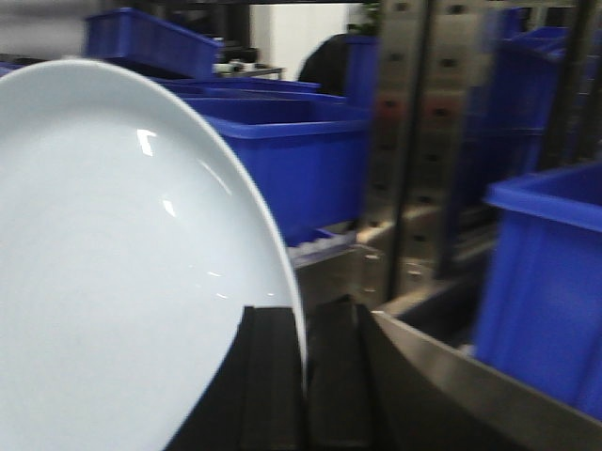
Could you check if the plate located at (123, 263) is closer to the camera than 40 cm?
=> Yes
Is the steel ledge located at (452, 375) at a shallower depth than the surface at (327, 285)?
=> Yes
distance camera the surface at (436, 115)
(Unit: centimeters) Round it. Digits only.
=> 50
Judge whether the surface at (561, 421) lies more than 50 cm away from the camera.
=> No
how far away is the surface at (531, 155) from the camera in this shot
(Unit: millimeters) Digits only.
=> 933
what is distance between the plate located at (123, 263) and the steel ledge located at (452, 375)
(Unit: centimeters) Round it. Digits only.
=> 37
